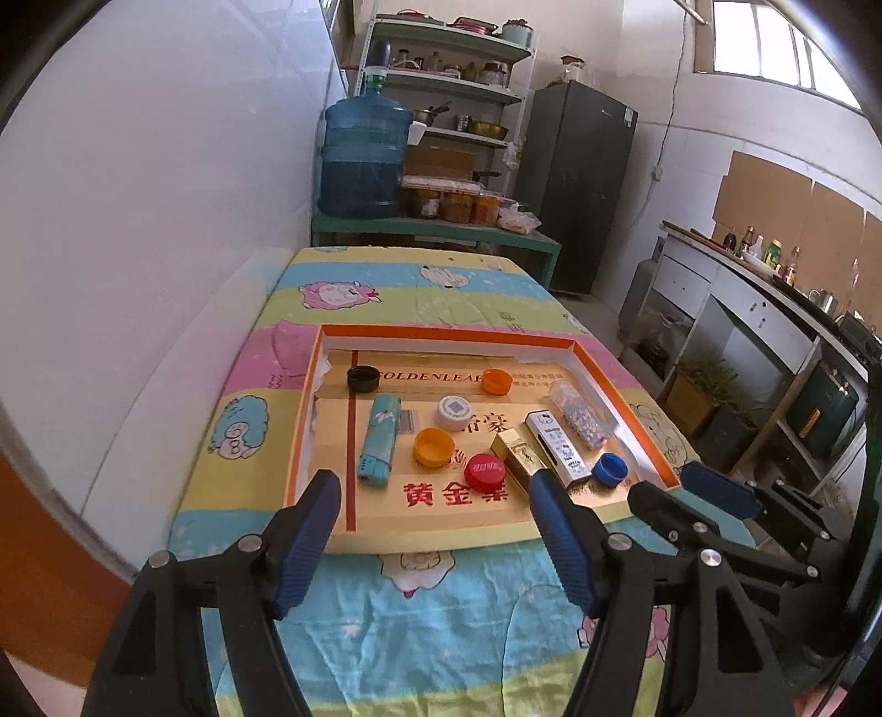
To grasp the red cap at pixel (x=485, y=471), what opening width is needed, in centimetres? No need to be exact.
3 centimetres
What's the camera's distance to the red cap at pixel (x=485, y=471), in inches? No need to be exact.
9 inches
